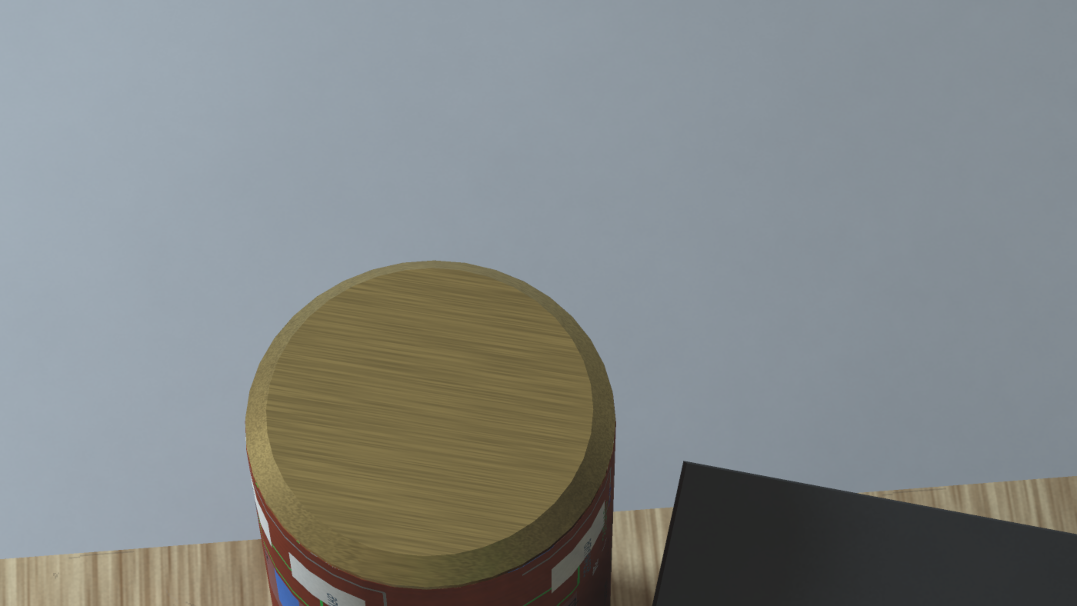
What depth would a depth sensor at the camera report for the spot at [690, 488], in millimeters? Roughly is fine. roughly 635 mm
Please estimate how far the spot at [690, 488] lies from the spot at [518, 465]. Measure in millimeters. Roughly is fine. roughly 44 mm
Could you estimate how far the spot at [744, 293] is from the camera, in millimeters? Roughly is fine. roughly 763 mm
Find the distance between the spot at [961, 502] and the camera. Measure in millimeters. Roughly is fine. roughly 737 mm
Quick check: how far is the spot at [247, 511] from the spot at [961, 502], in millimeters? Roughly is fine. roughly 153 mm
Distance of the spot at [945, 560] from the lens, in millimeters? Roughly is fine. roughly 627 mm
